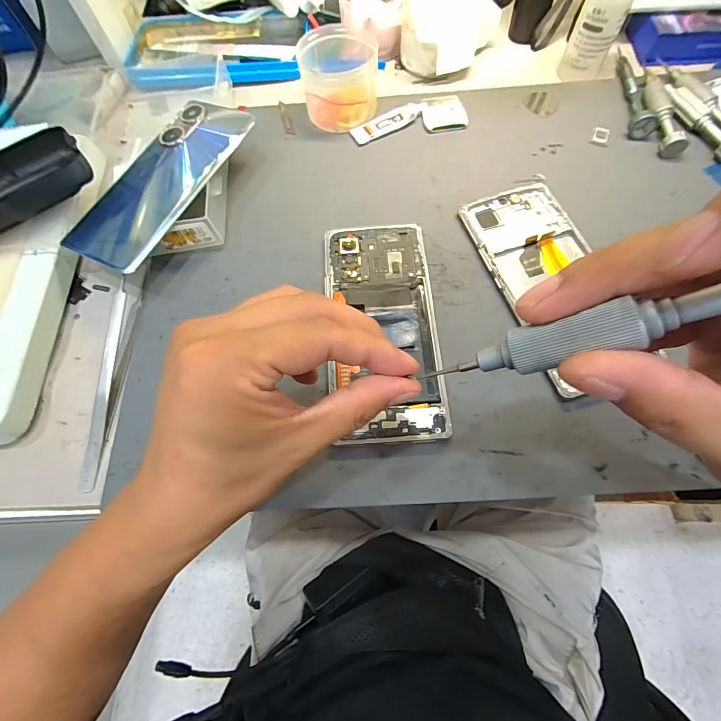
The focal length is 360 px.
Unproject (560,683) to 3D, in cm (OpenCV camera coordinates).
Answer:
(19.9, 32.1, 36.0)

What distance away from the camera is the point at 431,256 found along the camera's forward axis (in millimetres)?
266

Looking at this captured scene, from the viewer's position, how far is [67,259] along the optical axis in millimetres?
269

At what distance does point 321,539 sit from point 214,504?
0.359 m

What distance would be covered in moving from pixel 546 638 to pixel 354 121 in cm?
54.2

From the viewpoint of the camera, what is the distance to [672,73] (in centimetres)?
31.9

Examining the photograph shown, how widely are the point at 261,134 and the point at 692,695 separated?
1309mm

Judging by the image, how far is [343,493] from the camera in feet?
0.687

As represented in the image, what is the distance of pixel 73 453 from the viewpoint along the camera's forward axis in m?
0.228

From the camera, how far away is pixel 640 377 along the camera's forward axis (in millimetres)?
94

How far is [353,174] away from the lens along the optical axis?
30.2cm

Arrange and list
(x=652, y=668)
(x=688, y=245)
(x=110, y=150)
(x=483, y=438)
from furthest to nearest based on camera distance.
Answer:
1. (x=652, y=668)
2. (x=110, y=150)
3. (x=483, y=438)
4. (x=688, y=245)

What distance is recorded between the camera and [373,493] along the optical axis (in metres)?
0.208

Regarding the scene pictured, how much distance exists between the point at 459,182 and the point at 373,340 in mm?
218

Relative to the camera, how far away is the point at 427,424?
0.213m

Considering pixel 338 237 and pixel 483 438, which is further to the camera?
pixel 338 237

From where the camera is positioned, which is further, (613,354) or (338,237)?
(338,237)

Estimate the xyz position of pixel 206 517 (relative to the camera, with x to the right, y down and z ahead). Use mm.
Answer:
(-58, 59, 137)

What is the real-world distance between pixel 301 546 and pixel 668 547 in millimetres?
1045

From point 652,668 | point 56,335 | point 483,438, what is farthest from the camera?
point 652,668

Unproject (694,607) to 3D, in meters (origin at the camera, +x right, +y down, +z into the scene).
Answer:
(0.776, 0.573, 0.842)

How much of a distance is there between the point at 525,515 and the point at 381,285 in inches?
15.13

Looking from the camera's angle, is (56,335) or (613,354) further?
(56,335)
